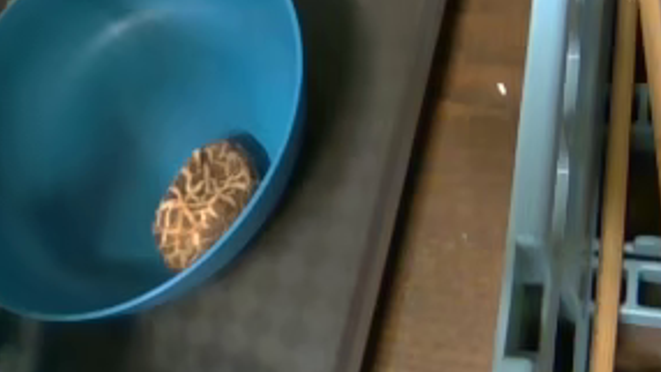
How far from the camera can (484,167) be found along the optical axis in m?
0.32

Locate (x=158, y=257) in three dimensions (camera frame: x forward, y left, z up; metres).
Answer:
(0.350, 0.083, -0.034)

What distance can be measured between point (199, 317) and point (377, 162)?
0.10 meters

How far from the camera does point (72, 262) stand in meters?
0.36

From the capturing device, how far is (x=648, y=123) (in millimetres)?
290

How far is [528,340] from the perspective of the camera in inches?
8.17

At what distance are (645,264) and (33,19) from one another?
12.17 inches

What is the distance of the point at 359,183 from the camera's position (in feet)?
1.10

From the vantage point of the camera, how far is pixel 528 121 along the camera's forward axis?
21.7 cm

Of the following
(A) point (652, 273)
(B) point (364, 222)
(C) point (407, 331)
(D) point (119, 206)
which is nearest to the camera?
(A) point (652, 273)

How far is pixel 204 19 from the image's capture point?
0.38 metres

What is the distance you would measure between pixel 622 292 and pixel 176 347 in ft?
0.59

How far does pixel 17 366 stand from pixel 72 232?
2.89 inches

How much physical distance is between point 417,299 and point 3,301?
178mm

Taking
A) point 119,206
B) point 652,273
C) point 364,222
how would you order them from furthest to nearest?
point 119,206, point 364,222, point 652,273

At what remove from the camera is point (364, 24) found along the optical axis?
0.37m

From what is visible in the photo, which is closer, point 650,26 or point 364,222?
point 650,26

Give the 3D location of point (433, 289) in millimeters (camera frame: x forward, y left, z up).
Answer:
(310, -39, -41)

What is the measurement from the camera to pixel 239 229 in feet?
0.97

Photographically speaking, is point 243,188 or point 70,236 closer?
point 243,188

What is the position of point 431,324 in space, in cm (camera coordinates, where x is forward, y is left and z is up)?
(30.6, -3.7, -5.4)

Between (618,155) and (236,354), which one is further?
(236,354)

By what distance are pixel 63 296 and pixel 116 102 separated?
11.5 cm
